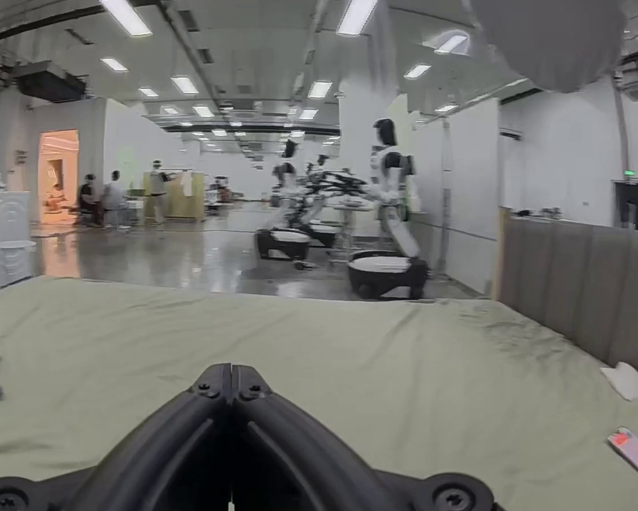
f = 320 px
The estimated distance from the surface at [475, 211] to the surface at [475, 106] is one hundred centimetres.
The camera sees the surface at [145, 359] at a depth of sixty-two centimetres.
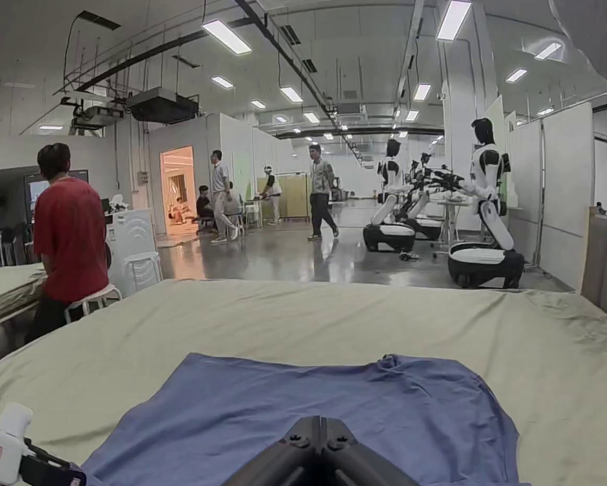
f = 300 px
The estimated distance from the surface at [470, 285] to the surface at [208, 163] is six hundred eighty-seven centimetres.
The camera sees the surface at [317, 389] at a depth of fifty-two centimetres.
